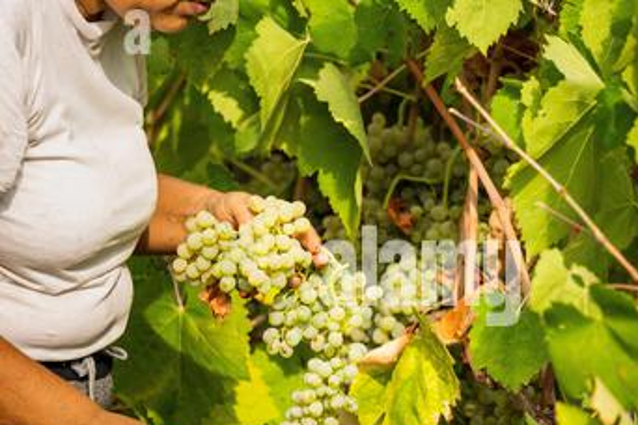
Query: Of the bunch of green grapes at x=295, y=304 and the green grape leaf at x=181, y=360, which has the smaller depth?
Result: The bunch of green grapes.
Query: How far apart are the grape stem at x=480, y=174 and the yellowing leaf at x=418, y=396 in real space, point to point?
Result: 0.23 meters.
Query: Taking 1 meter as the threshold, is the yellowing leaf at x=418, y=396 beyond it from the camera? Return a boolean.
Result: True
